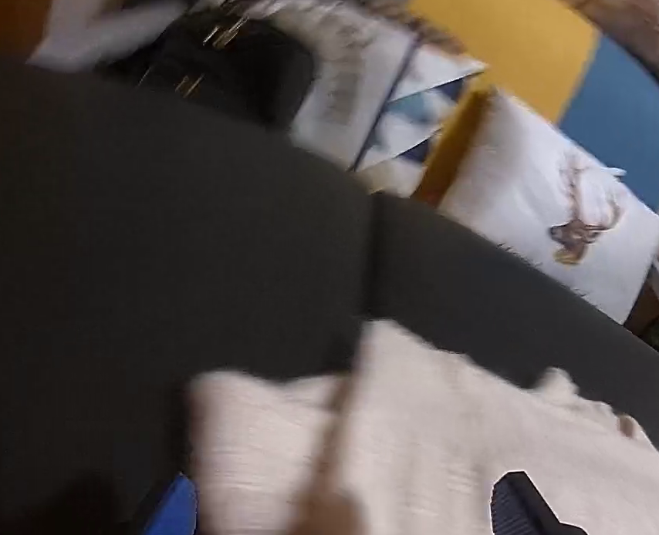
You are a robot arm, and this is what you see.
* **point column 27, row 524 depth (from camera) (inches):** 4
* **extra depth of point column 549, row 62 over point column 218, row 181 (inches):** 17
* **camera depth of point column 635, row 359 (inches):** 15
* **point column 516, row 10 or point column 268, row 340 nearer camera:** point column 268, row 340
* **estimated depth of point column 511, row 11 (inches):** 26
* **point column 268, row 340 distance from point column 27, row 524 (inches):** 5
